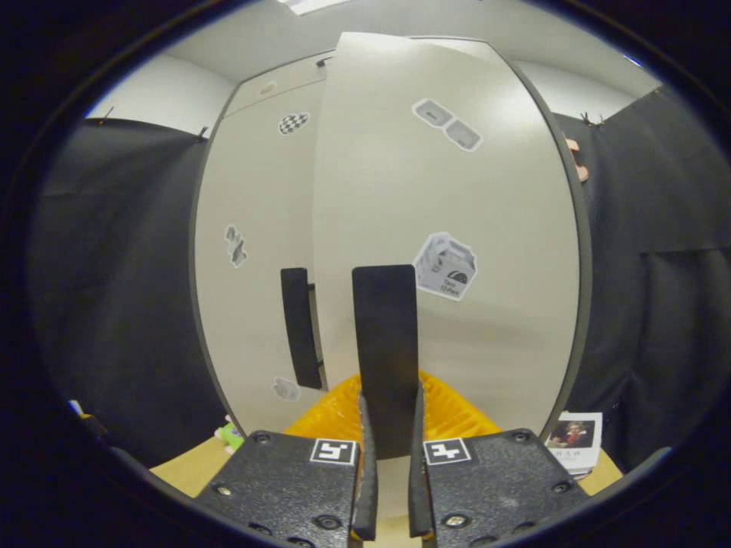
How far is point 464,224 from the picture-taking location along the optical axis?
0.516ft

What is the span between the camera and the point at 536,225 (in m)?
0.148

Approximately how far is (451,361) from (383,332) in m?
0.078

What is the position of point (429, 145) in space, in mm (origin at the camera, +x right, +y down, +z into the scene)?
(46, -112, 158)

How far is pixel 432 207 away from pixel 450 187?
0.023m

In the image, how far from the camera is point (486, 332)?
15.6 cm

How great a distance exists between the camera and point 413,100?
0.157 m

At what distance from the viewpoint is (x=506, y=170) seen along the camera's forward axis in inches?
5.89

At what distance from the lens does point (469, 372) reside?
156 mm

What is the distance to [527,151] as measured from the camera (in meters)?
0.146

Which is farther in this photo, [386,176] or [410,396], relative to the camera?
[386,176]

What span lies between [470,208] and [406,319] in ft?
0.340

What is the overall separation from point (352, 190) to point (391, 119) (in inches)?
3.14

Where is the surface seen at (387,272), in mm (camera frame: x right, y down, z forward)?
(11, -1, 117)

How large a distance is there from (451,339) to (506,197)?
0.416ft

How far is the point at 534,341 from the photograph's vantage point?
0.490 ft

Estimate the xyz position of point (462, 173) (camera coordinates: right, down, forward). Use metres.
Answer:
(0.070, -0.086, 0.156)

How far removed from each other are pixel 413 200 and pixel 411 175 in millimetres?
22

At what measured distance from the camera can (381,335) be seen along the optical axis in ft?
0.381

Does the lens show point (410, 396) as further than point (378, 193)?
No
